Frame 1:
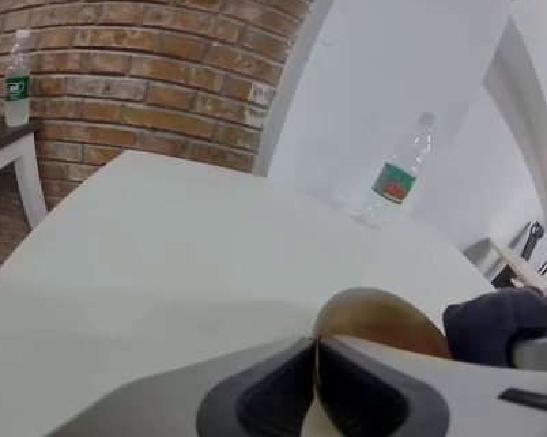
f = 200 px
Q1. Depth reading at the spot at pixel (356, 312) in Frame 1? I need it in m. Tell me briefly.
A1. Close to 0.128 meters.

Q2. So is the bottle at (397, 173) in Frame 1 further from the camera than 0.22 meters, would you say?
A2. Yes.

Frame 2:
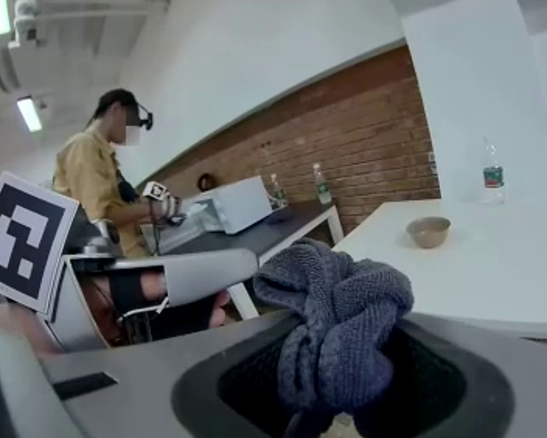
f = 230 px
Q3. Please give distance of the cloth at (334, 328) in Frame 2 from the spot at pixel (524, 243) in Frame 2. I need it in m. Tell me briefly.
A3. Straight line: 0.546 meters.

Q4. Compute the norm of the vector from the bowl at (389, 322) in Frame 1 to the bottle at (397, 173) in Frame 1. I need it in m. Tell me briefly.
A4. ~0.256 meters

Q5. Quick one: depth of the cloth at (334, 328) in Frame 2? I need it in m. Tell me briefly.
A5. Roughly 0.087 meters.

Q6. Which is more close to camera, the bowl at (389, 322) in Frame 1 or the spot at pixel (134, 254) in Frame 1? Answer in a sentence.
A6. Pretty sure it's the bowl at (389, 322) in Frame 1.

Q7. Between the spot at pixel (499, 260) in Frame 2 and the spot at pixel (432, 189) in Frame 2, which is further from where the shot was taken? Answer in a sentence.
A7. That's the spot at pixel (432, 189) in Frame 2.

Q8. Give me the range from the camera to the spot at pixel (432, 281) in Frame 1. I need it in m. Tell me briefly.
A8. Looks like 0.260 meters.

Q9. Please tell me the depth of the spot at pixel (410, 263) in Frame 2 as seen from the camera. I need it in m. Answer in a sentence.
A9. It's about 0.470 meters away.

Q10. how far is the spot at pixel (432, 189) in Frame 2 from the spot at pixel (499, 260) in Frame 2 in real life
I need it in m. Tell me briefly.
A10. Estimated: 0.648 meters.

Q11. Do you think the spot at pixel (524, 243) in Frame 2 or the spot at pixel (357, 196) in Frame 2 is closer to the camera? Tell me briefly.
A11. Should be the spot at pixel (524, 243) in Frame 2.

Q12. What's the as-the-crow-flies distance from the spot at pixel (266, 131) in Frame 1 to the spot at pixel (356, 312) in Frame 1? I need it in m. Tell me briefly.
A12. About 0.449 meters apart.

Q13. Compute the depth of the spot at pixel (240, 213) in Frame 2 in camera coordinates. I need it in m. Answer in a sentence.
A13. That's 1.281 meters.

